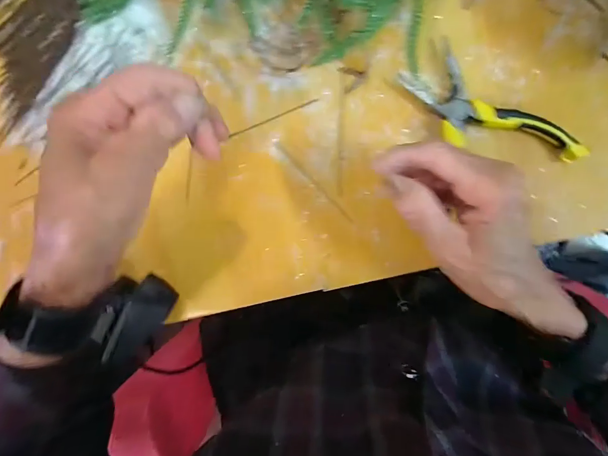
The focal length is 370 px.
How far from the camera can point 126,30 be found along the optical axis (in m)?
0.307

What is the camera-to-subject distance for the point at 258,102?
0.303m

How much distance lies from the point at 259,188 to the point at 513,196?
19.6 cm

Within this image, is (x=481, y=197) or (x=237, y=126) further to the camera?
(x=237, y=126)

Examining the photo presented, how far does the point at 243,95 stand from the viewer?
30.6cm

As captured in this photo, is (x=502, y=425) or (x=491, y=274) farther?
(x=502, y=425)

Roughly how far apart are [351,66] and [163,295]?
22.3 centimetres

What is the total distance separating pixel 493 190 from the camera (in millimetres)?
195

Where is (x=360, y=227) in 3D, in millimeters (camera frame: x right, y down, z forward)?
(49, 0, 308)

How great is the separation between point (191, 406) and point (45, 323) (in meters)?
0.221

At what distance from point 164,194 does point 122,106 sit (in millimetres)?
130

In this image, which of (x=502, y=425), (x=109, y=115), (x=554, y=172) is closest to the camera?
(x=109, y=115)

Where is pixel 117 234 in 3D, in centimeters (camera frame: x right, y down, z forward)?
(-10.3, 0.4, 21.2)

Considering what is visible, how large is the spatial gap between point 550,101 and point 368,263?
0.194 metres

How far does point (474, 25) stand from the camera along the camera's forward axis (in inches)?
10.94

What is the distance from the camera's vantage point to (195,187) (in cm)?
32.0

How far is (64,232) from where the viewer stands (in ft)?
0.641

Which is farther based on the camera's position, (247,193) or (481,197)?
(247,193)

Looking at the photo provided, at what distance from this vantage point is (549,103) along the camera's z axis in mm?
276

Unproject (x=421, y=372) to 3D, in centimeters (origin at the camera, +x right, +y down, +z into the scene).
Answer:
(9.0, 11.0, 27.3)

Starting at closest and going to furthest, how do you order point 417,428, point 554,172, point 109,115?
point 109,115, point 417,428, point 554,172

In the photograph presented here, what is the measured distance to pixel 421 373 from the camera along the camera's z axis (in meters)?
0.273

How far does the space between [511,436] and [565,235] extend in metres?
0.164
